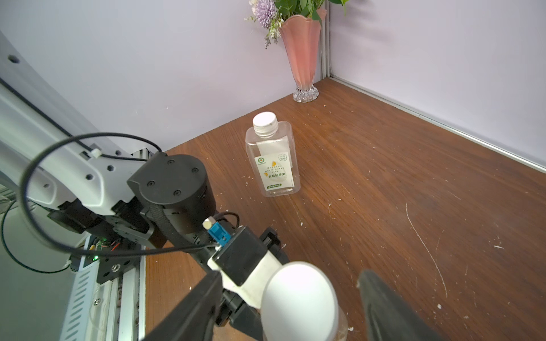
In the wrist camera's image, what's the vertical gap between the white ribbed bottle cap seen at (266, 124) and the gripper's pointing direction? Tell me briefly.

The white ribbed bottle cap seen at (266, 124) is 1.5cm up.

What's the sideways correction so the jaws line up with the white ribbed bottle cap seen at (266, 124)? Tell me briefly.

2.8cm left to line up with the white ribbed bottle cap seen at (266, 124).

